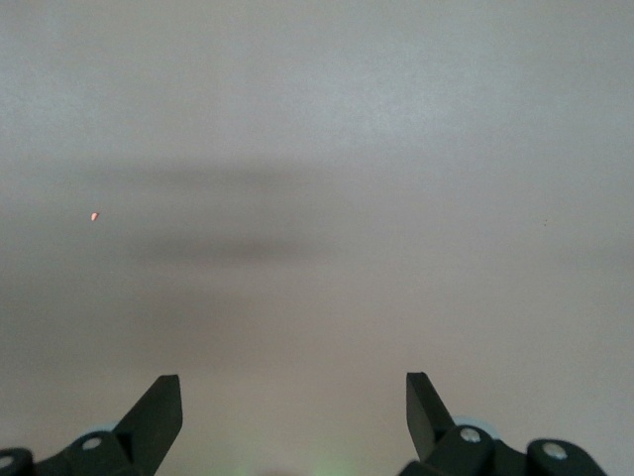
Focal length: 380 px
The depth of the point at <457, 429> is 4 inches.
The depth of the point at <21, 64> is 20 inches.
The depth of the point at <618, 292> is 23 inches.
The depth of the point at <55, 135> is 21 inches.
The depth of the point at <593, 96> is 20 inches.
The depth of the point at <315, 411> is 25 inches.
